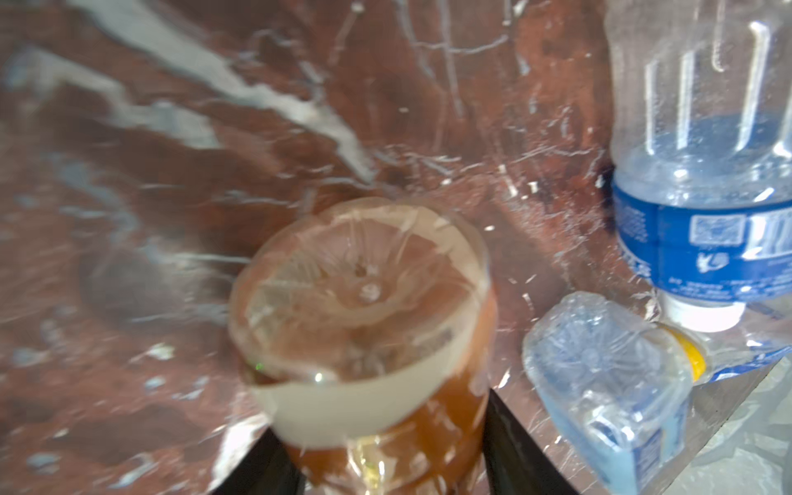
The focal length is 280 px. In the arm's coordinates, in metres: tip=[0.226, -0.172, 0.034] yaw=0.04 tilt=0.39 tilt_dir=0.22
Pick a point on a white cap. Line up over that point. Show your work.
White cap: at (697, 315)
Spot straight below the gripper: (366, 348)
Offset right in the picture: about 0.159 m
Offset up in the picture: about 0.001 m
Picture right, in the arm's axes = (cos(yaw), sin(yaw)) = (cos(0.04), sin(0.04)) = (0.999, 0.040)
Picture up, in the arm's axes = (-sin(yaw), cos(yaw)) = (-0.040, 0.999)
Move = offset right * picture right + offset up * picture up = 0.159 * (0.999, 0.040) + 0.001 * (-0.040, 0.999) = (0.159, 0.007) m
New position = tip + move = (0.226, -0.172) + (0.159, 0.007) = (0.385, -0.165) m
Length of the move = sqrt(0.159^2 + 0.007^2) = 0.159 m
Already lined up (within 0.02 m)? 0.159 >= 0.02, so no
